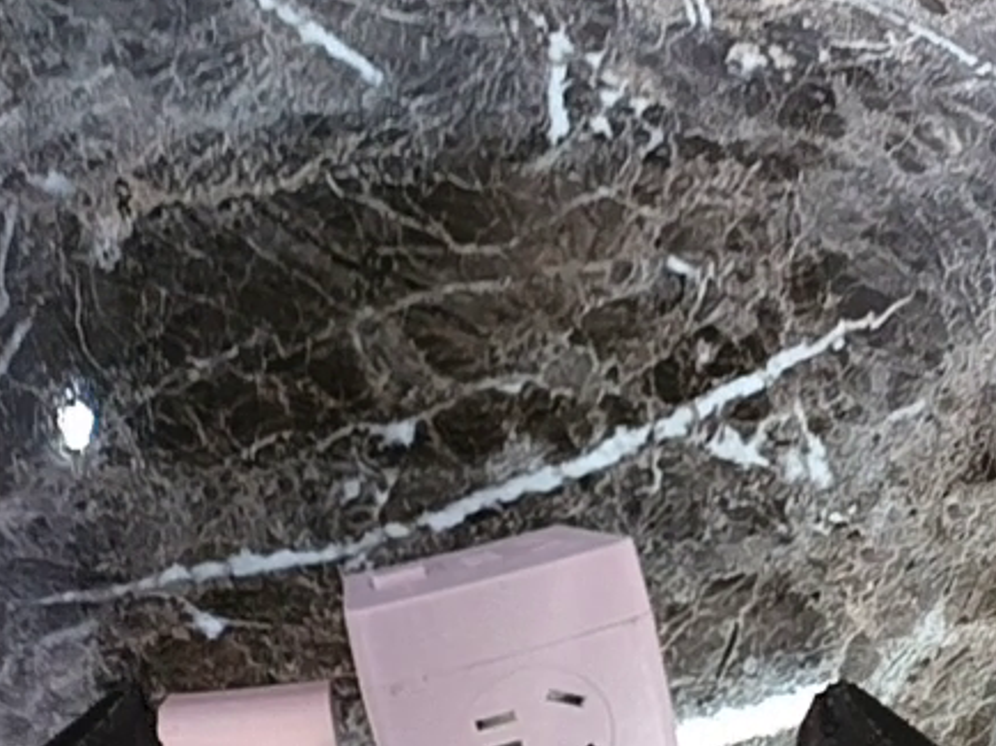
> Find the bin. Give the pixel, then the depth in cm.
I can't see the bin here.
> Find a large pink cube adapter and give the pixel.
<515, 703>
